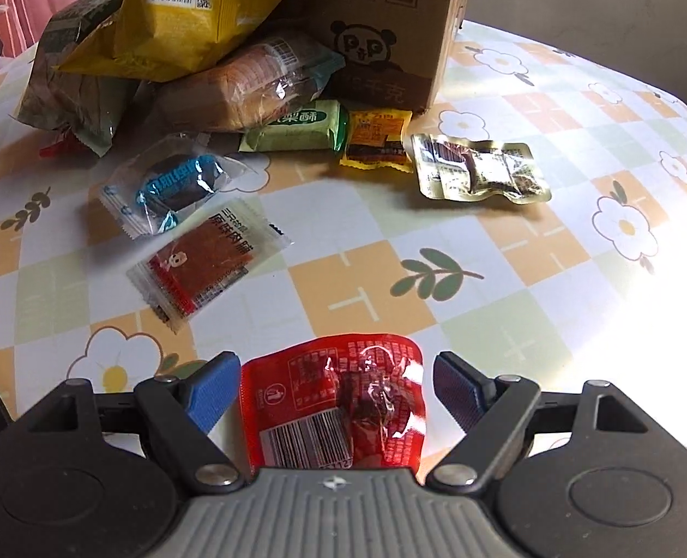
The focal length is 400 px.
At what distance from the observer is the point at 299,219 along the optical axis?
0.219m

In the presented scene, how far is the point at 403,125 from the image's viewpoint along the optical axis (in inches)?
9.71

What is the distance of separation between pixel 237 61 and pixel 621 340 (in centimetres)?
26.3

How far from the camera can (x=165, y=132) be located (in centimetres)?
25.9

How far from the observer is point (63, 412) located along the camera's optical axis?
7.2 cm

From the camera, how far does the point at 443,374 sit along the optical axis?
11.9cm

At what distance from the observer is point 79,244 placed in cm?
20.6

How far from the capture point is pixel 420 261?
0.675ft

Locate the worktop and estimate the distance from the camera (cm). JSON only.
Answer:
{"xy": [529, 280], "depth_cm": 20.0}

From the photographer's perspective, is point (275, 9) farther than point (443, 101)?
No

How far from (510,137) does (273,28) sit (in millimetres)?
185

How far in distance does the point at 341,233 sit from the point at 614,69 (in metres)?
1.660

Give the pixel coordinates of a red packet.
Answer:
(335, 411)

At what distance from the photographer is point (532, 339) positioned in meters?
0.181

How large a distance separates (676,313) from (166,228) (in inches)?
12.05

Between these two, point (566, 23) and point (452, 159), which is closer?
point (452, 159)

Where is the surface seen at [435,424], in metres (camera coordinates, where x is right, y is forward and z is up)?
(0.039, 0.161, -0.062)

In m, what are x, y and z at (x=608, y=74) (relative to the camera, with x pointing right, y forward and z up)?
(0.320, 0.364, 0.239)
